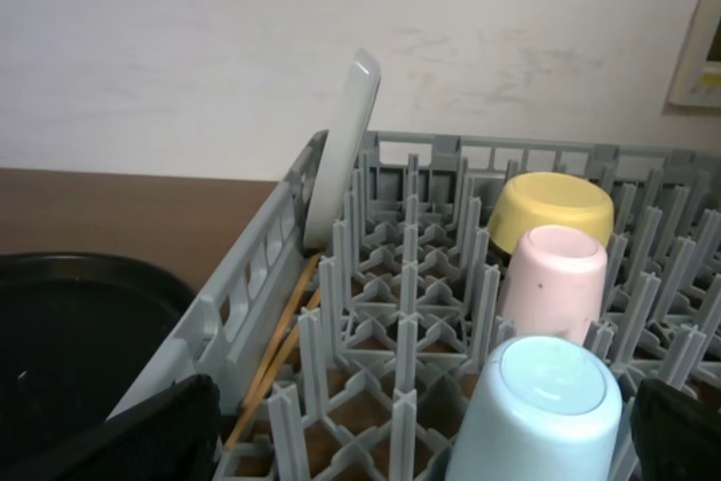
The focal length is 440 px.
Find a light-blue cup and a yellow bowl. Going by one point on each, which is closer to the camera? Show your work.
Light-blue cup: at (538, 429), depth ≈ 16.4 cm
Yellow bowl: at (548, 198), depth ≈ 37.7 cm
Comparison: 16.4 < 37.7
Closer to the camera: light-blue cup
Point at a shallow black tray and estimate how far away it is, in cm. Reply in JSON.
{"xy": [94, 307], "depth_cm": 35.8}
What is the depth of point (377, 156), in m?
0.513
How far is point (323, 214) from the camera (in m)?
0.346
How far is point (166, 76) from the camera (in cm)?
54.9
